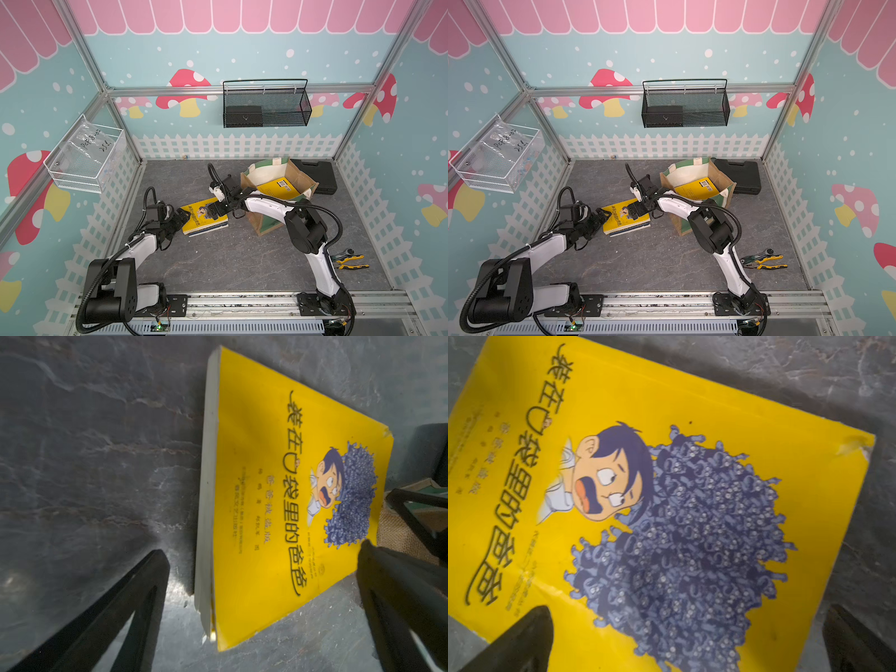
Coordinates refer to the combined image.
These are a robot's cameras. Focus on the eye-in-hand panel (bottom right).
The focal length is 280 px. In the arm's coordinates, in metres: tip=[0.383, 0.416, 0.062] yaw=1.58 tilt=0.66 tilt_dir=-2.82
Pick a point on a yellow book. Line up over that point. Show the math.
Yellow book: pixel (642, 409)
Spot straight below the gripper: (702, 608)
Offset right in the picture ≈ -0.029 m
Offset up in the picture ≈ 0.082 m
Picture right, in the arm's axes = (cos(yaw), sin(yaw)) = (cos(1.58), sin(1.58)) = (-0.009, 1.000)
Picture up, in the arm's axes = (-sin(yaw), cos(yaw)) = (-1.000, -0.009)
Move = offset right × picture right + offset up × picture up = -0.029 × (-0.009, 1.000) + 0.082 × (-1.000, -0.009) = (-0.082, -0.030) m
New position = tip + move = (0.383, 0.416) + (-0.082, -0.030) = (0.301, 0.386) m
Distance to move = √((-0.082)² + (-0.030)²) = 0.087 m
Already lined up (within 0.02 m)? 0.087 ≥ 0.02, so no
